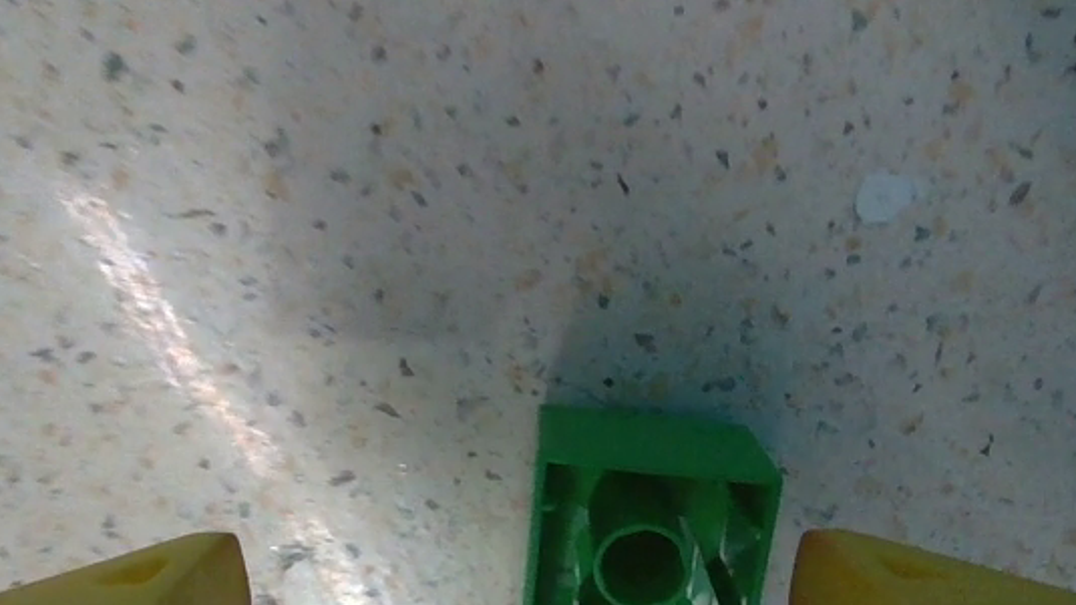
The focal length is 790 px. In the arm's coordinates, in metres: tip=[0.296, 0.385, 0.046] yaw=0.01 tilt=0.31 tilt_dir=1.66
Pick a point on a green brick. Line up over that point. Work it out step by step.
Green brick: pixel (644, 595)
Going straight down, the gripper lands at: (519, 516)
Error right in the image ≈ 0.017 m
Error up in the image ≈ -0.010 m
Image right, in the arm's axes = (cos(yaw), sin(yaw)) = (cos(0.01), sin(0.01)) = (1.000, 0.010)
Image up, in the arm's axes = (-sin(yaw), cos(yaw)) = (-0.010, 1.000)
Move = error right × image right + error up × image up = 0.017 × (1.000, 0.010) + (-0.010) × (-0.010, 1.000) = (0.017, -0.010) m
Goal = tip + move = (0.296, 0.385) + (0.017, -0.010) = (0.313, 0.375) m
Distance to move = √(0.017² + (-0.010)²) = 0.01972 m
Already lined up (within 0.02 m)? 0.01972 < 0.02, so yes
